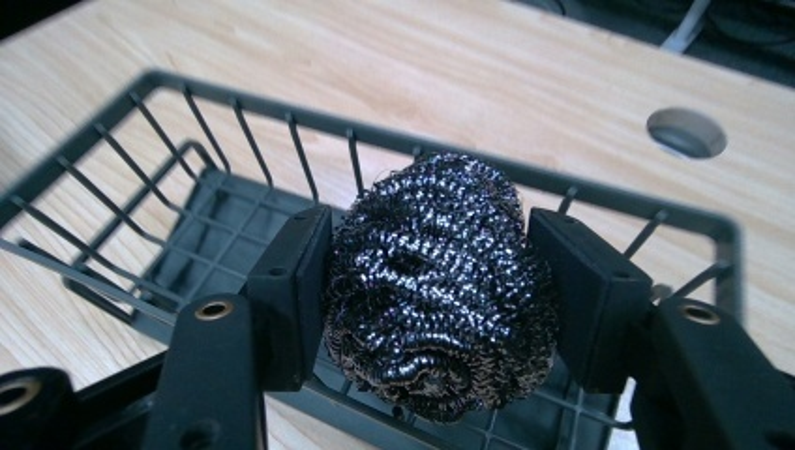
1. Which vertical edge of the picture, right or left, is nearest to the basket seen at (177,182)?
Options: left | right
left
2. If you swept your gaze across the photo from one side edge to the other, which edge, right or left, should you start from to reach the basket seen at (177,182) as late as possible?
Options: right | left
right
